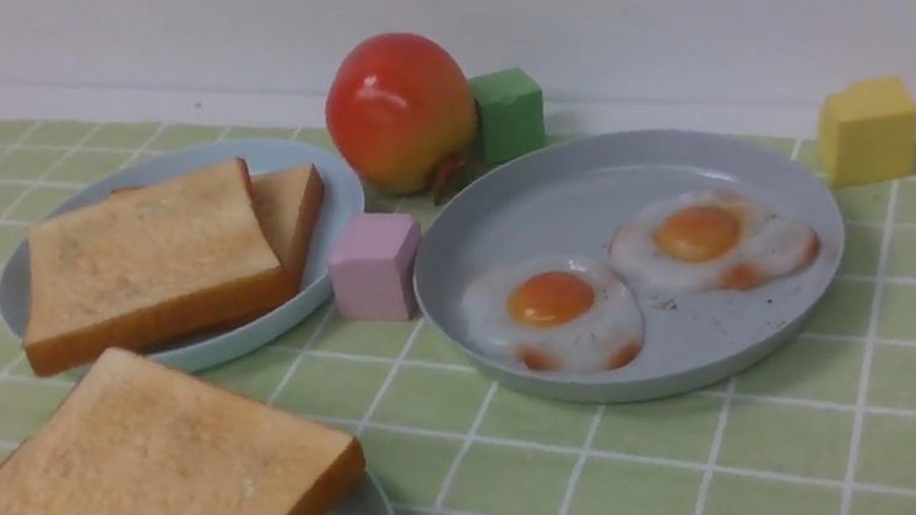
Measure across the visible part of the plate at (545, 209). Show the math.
True size ≈ 18.6 cm
Edge pixels: (416, 291), (843, 241)
Size in the image = √((843 − 416)² + (291 − 241)²) = 430 px
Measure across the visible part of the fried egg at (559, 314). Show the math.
True size ≈ 7.8 cm
Edge pixels: (462, 314), (641, 314)
Size in the image = 641 − 462 = 179 px
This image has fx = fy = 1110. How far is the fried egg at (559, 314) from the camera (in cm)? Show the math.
Distance from the camera = focal length × true size ÷ size in the image = 1110 × 7.8 ÷ 179 = 48.4 cm
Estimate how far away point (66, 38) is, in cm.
74.5
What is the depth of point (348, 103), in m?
0.549
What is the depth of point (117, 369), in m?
0.425
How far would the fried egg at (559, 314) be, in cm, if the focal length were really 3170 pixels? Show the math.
Distance from the camera = focal length × true size ÷ size in the image = 3170 × 7.8 ÷ 179 = 138.1 cm
